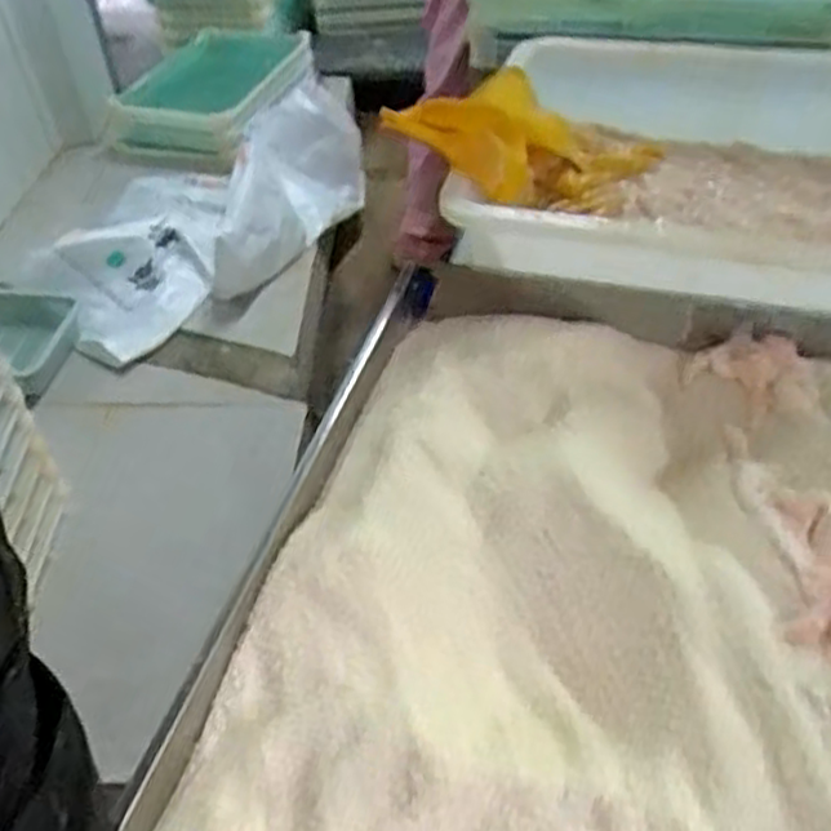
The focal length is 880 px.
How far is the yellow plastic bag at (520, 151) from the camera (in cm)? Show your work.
Opposite edges: (379, 112), (663, 154)
True size ~ 28.8 cm
Size in the image = sqrt((663 - 379)**2 + (154 - 112)**2) = 287 px
Distance from the camera = focal length * true size / size in the image = 880 * 28.8 / 287 = 88.3 cm
